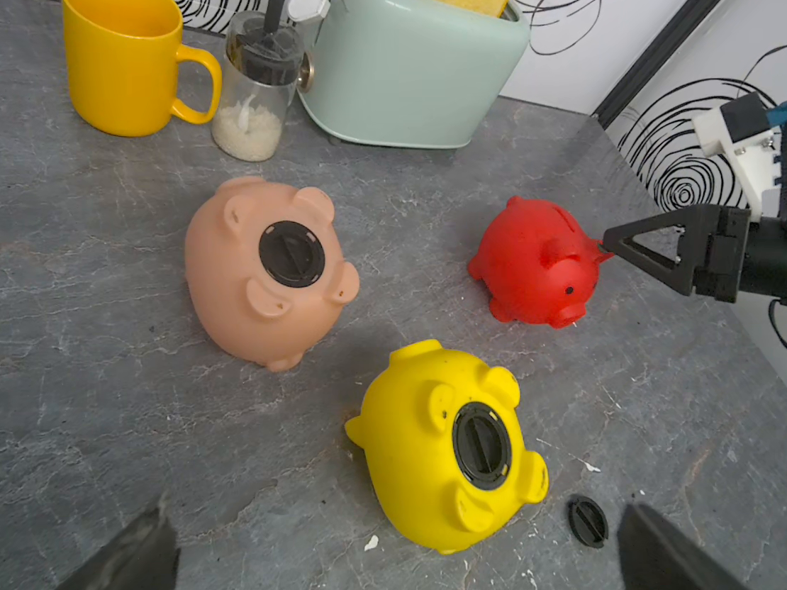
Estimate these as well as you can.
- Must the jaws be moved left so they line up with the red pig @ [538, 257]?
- no
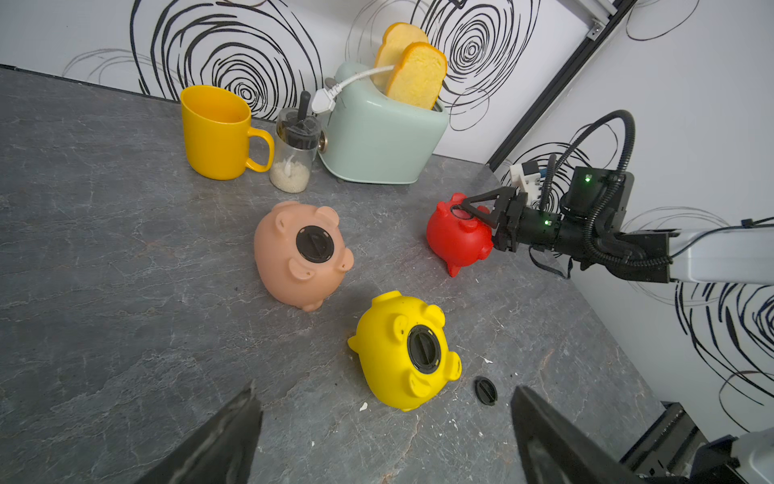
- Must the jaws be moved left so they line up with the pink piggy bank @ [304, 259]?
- yes
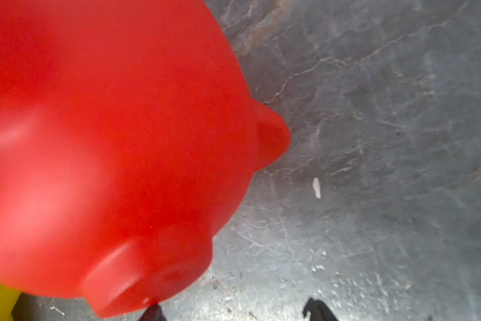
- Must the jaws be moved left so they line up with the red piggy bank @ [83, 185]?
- yes
